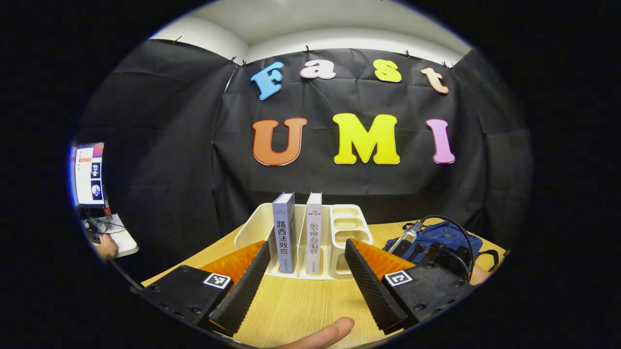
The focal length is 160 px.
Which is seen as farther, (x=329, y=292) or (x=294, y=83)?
(x=294, y=83)

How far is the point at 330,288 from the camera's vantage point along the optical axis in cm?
28.8

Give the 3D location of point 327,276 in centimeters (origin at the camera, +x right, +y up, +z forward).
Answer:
(4.8, -30.1, 33.6)

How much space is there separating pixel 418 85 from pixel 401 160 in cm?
60.9

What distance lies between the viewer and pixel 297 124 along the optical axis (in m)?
0.79

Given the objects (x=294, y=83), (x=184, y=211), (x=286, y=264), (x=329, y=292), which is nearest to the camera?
(x=329, y=292)

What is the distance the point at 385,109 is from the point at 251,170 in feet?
2.71

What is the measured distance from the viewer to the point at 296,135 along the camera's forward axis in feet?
2.57

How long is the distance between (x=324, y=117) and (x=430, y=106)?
2.208ft

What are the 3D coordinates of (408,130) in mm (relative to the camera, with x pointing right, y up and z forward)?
(526, 286, 669)

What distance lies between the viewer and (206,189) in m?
0.79

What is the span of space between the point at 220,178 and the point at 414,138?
3.677ft

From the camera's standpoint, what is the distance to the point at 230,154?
0.81m

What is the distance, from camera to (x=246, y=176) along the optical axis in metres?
0.80

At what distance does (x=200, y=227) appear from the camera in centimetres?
72.3

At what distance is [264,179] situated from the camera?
0.79 meters

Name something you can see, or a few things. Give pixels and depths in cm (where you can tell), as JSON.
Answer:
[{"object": "white book", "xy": [314, 234], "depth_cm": 33.5}, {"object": "white bookshelf", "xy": [350, 224], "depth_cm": 43.1}, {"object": "blue schoolbag", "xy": [444, 234]}, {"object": "grey-blue book", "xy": [285, 232], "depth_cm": 33.5}, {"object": "monitor", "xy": [89, 174]}]
